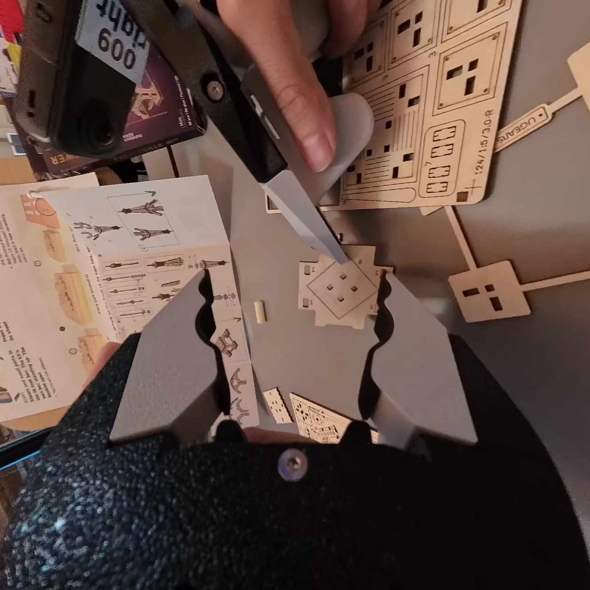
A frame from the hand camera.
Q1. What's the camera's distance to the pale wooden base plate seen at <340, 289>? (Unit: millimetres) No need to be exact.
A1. 160 mm

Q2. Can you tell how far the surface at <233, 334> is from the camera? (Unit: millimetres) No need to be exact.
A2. 340 mm

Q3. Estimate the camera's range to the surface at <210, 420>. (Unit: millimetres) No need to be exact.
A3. 70 mm

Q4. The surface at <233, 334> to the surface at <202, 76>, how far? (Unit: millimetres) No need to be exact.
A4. 288 mm

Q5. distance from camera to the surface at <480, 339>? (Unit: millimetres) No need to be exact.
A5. 126 mm

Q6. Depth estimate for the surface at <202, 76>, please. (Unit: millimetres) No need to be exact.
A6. 89 mm

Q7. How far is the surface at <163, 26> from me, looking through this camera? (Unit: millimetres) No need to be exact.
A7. 85 mm

